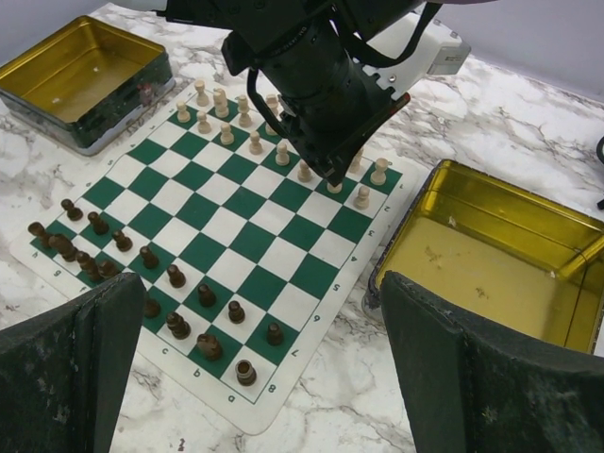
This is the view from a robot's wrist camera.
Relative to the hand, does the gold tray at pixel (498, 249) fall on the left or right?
right

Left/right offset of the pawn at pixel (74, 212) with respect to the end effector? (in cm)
21.6 centimetres left

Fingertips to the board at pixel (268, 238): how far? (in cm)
28.1 centimetres

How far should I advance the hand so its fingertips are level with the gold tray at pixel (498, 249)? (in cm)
16.6 centimetres

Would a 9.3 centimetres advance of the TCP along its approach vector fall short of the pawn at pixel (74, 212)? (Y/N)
Y

